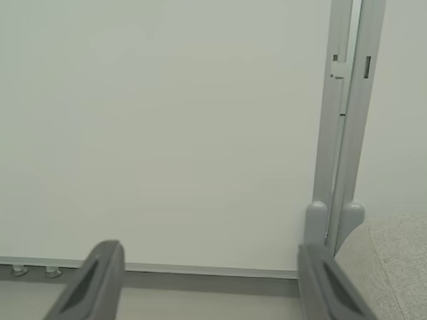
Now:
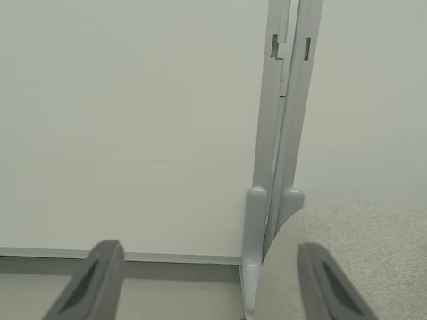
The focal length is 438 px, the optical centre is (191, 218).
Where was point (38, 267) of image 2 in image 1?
hidden
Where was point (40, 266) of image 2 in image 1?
hidden
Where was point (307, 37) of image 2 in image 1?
[367, 56]
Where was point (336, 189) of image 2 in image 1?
[398, 204]
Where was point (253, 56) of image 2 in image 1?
[313, 76]
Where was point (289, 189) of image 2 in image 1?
[350, 204]
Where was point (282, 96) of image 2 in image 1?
[342, 113]
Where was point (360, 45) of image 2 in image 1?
[421, 61]
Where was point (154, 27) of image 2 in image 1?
[219, 52]
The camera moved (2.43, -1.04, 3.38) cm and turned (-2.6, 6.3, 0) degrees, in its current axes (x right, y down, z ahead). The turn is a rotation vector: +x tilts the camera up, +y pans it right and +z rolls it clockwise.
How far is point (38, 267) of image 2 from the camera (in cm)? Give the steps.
In image 1: hidden, so can't triangulate
Depth ≈ 97.3 cm
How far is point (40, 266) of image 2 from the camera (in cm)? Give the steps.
In image 1: hidden, so can't triangulate
Depth ≈ 97.9 cm
